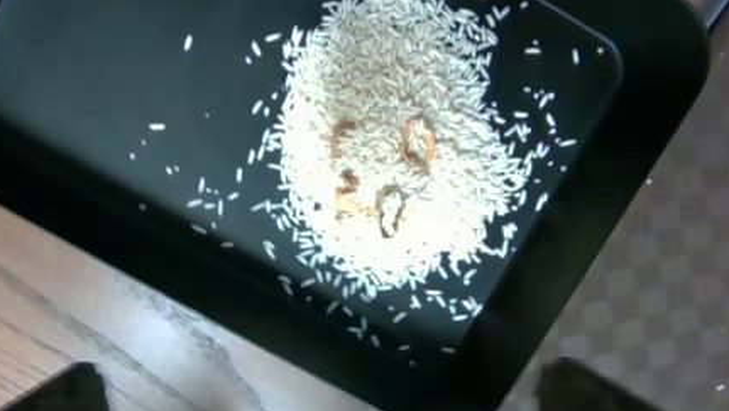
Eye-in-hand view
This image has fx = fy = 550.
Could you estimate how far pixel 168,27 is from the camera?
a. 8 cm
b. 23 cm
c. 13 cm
b.
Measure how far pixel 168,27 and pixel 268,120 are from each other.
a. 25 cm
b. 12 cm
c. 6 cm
c.
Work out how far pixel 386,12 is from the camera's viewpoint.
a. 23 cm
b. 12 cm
a.
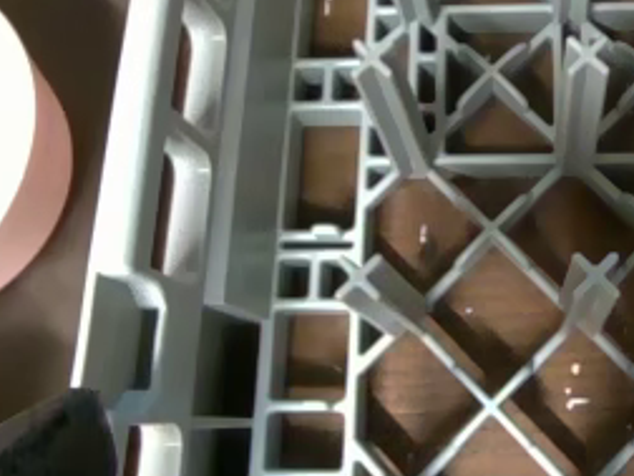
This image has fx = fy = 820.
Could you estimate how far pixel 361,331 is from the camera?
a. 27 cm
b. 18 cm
a.
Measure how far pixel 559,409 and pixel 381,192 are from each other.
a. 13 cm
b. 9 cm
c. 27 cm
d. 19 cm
b.
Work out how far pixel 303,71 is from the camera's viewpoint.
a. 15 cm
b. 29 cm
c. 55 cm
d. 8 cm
b.
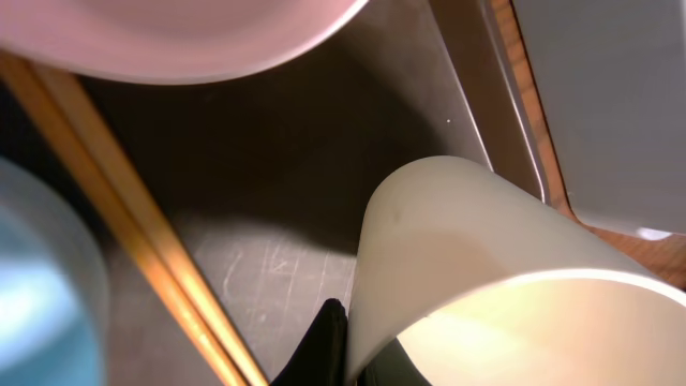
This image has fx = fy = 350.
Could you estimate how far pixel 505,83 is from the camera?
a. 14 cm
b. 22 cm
a.
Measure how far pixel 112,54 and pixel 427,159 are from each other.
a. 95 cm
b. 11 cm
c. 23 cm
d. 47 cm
b.
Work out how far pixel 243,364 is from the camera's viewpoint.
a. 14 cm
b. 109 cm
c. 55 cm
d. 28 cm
a.
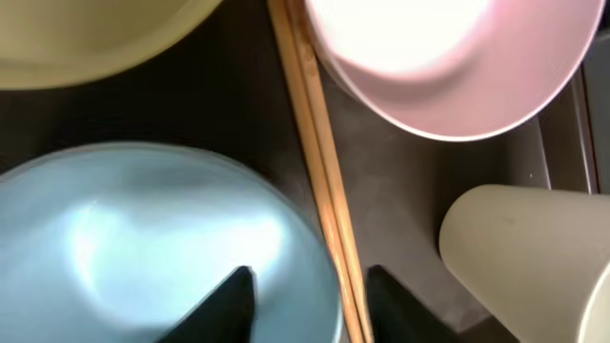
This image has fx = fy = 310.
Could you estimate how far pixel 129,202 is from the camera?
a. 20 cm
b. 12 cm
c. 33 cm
b.
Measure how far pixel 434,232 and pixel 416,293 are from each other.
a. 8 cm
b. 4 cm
b.
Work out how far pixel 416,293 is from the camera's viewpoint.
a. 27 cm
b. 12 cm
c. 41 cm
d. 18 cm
d.
